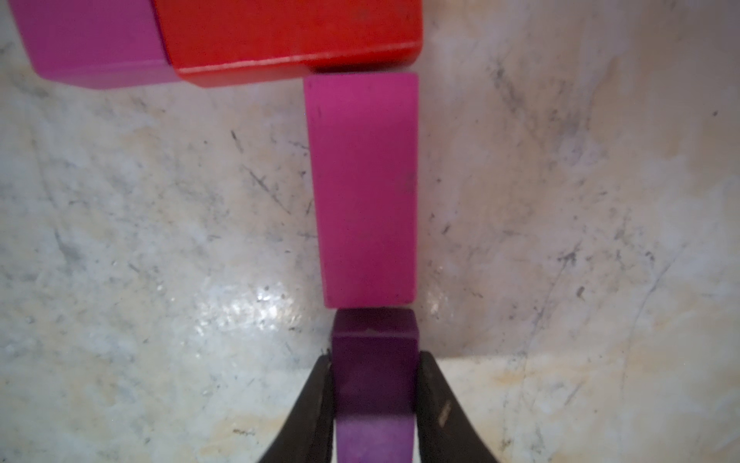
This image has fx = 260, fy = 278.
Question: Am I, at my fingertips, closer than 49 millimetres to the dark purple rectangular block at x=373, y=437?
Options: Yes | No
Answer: Yes

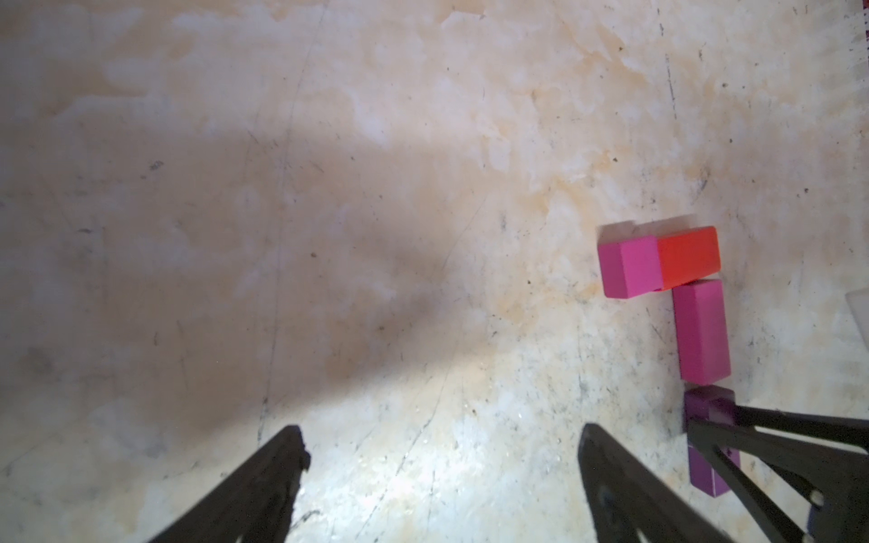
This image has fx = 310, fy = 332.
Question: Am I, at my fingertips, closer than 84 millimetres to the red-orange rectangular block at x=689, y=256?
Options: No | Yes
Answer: No

